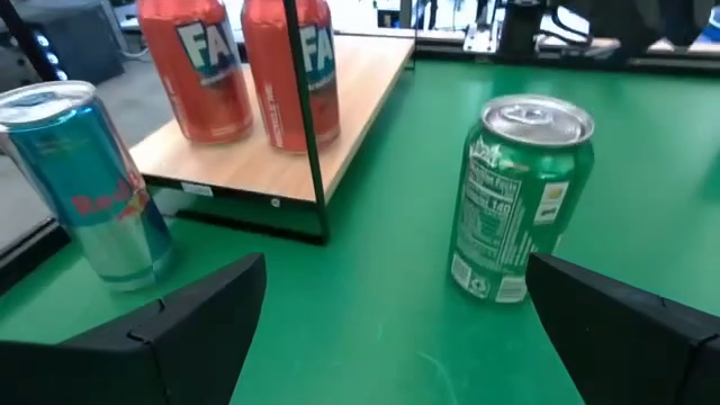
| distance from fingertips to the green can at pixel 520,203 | 10.3 cm. |
